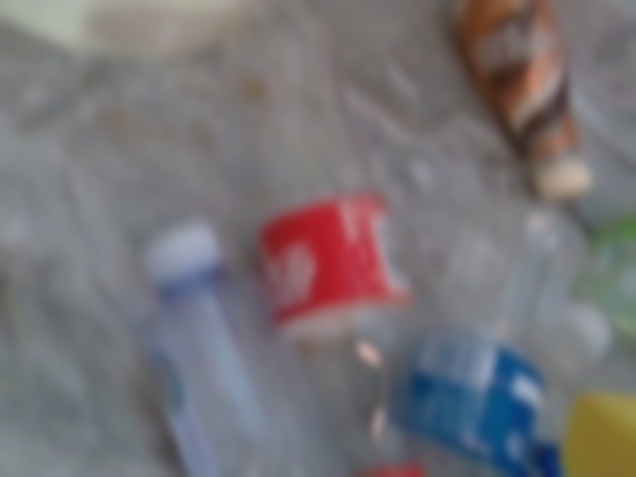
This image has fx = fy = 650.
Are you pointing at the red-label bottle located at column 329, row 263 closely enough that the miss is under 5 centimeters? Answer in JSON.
{"estimate": false}
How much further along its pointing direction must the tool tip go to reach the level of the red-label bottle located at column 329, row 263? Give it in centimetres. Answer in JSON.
{"estimate_cm": 15.7}
